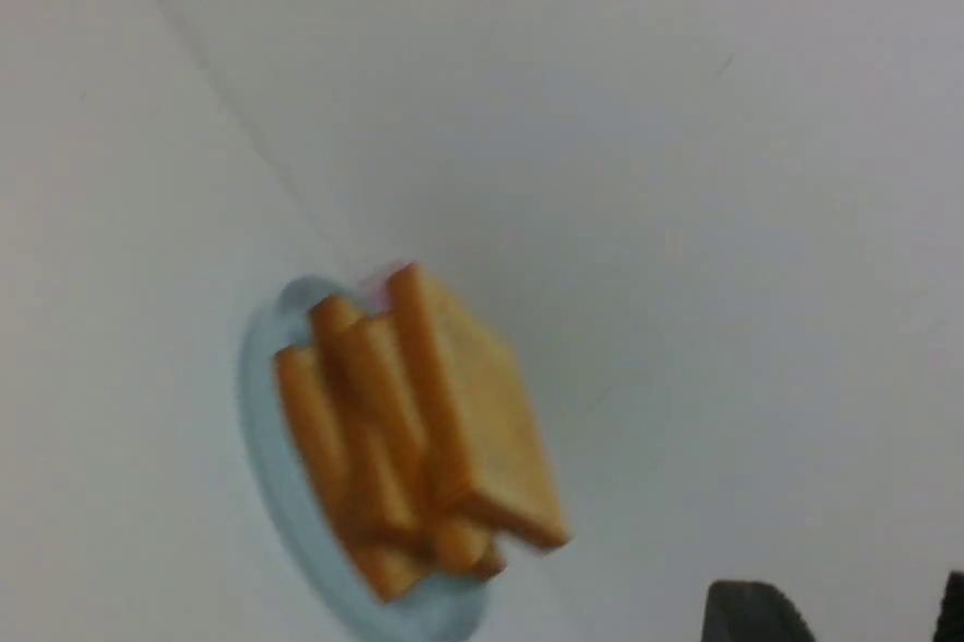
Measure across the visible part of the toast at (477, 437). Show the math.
Actual size ≈ 12.9 cm
Edges: (429, 274), (504, 529)
Size in the image = √((504 − 429)² + (529 − 274)²) = 266 px
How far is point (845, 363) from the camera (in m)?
0.60
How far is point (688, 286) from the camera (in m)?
0.58
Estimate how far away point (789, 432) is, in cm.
62.1
